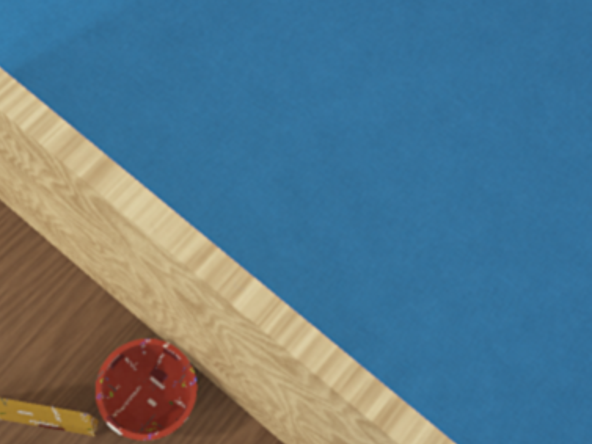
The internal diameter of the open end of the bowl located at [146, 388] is 8.0 centimetres.
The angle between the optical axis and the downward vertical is 22°.
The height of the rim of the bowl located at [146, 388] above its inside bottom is 4.1 centimetres.
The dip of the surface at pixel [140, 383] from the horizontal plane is 0°.
